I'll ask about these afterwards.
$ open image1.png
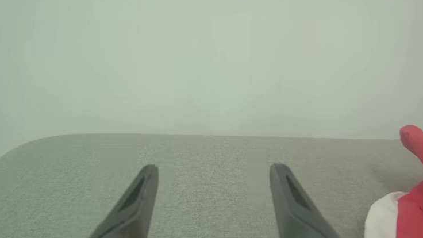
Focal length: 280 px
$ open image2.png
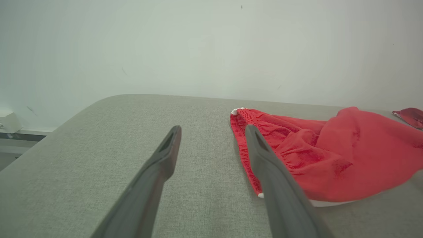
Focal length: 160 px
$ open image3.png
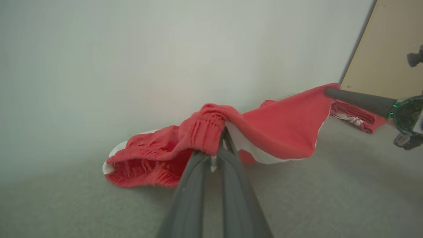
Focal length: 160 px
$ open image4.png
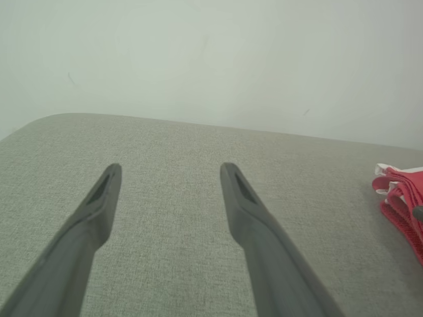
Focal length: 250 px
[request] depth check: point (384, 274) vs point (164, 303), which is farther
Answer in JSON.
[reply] {"result": "point (384, 274)"}
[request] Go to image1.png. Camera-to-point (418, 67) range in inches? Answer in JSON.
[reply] {"result_in": 24.7}
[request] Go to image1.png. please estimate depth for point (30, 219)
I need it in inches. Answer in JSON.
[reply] {"result_in": 10.7}
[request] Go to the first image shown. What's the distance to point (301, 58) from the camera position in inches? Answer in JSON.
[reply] {"result_in": 24.4}
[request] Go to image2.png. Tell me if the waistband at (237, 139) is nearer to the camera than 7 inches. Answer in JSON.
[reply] {"result": false}
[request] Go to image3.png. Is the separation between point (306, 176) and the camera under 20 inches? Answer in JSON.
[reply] {"result": true}
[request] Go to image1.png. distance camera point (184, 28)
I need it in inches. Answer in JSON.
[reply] {"result_in": 23.5}
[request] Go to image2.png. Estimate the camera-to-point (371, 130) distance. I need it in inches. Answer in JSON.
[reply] {"result_in": 10.2}
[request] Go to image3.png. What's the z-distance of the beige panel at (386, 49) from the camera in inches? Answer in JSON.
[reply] {"result_in": 29.5}
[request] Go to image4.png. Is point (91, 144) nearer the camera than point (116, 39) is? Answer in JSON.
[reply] {"result": true}
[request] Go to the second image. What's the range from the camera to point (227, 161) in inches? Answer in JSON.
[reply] {"result_in": 9.7}
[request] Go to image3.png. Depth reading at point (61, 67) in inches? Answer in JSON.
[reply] {"result_in": 10.7}
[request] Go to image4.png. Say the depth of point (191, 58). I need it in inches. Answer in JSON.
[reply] {"result_in": 22.5}
